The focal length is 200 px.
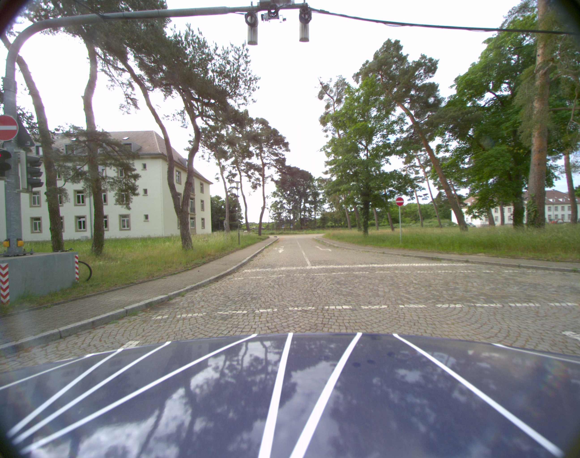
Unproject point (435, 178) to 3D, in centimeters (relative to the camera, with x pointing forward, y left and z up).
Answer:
(2012, -1428, 518)

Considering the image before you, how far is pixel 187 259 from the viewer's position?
32.0ft

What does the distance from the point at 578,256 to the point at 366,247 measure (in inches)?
362

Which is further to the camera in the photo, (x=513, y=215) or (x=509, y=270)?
(x=513, y=215)

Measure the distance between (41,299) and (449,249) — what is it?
49.9ft

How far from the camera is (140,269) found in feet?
27.1

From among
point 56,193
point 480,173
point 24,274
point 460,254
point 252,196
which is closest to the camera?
point 24,274

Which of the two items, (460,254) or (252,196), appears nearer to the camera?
(460,254)

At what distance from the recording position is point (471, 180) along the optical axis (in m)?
17.9

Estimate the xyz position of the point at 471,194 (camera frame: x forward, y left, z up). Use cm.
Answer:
(1866, -1650, 337)

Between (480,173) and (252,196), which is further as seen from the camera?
(252,196)

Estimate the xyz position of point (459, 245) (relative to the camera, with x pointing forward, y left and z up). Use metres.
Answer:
(10.34, -8.57, -0.72)

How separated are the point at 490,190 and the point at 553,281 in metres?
13.8

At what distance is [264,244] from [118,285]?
603 inches

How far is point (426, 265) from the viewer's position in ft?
29.2

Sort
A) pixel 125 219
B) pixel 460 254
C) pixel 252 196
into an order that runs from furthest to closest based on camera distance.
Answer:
pixel 252 196 > pixel 125 219 > pixel 460 254

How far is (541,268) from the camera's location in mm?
7441

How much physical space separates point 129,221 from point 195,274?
2679cm

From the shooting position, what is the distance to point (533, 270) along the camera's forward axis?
7.17 metres

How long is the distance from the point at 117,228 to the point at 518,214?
43.8 m

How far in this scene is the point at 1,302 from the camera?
4.01m

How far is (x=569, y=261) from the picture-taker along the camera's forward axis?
295 inches

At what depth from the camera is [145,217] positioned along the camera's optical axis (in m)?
27.7
